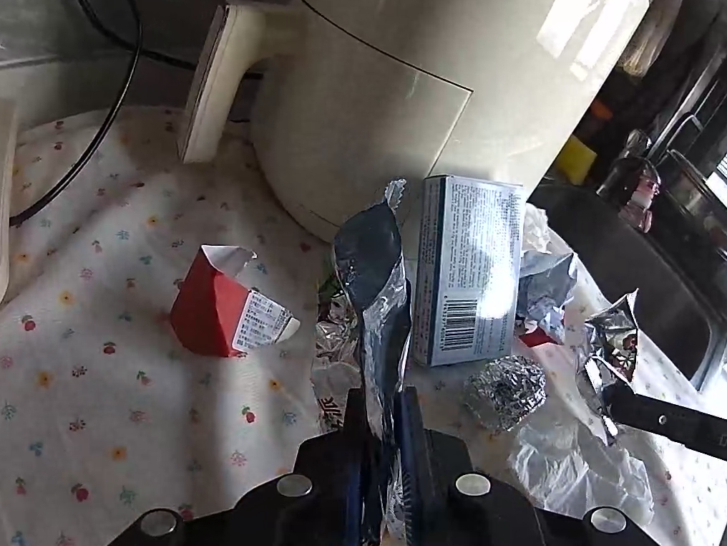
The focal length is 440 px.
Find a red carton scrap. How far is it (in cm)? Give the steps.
Position in the image: (221, 318)
Endpoints: (193, 260), (251, 350)
Size in the image = √((251 − 193)² + (350 − 260)²) = 107 px
True size ≈ 5.0 cm
Distance from the camera = focal length × true size ÷ size in the image = 440 × 5.0 ÷ 107 = 20.6 cm
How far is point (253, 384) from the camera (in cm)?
20.0
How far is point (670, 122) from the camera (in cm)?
60.6
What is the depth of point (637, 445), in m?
0.267
